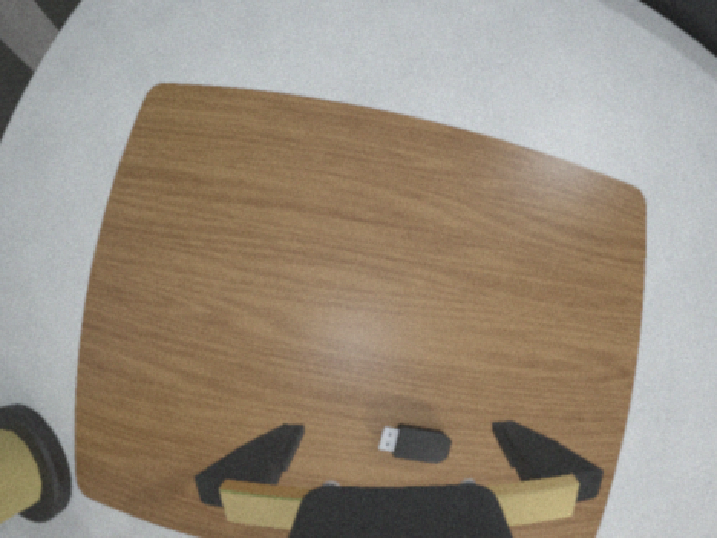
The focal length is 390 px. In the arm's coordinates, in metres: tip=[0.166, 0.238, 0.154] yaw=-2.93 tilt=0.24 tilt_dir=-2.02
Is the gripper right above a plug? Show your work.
Plug: at (415, 443)
Going straight down, the gripper lands at: (376, 390)
Offset right in the image ≈ 0.021 m
Offset up in the image ≈ -0.031 m
Image right, in the arm's axes = (cos(yaw), sin(yaw)) = (cos(-2.93), sin(-2.93)) = (-0.978, -0.210)
Image up, in the arm's axes = (-sin(yaw), cos(yaw)) = (0.210, -0.978)
Move = offset right * image right + offset up * image up = 0.021 * (-0.978, -0.210) + (-0.031) * (0.210, -0.978) = (-0.027, 0.026) m
Goal = tip + move = (0.166, 0.238) + (-0.027, 0.026) = (0.139, 0.264) m
Distance to move = sqrt((-0.027)^2 + 0.026^2) = 0.037 m
Lined up (within 0.02 m)? 0.037 >= 0.02, so no
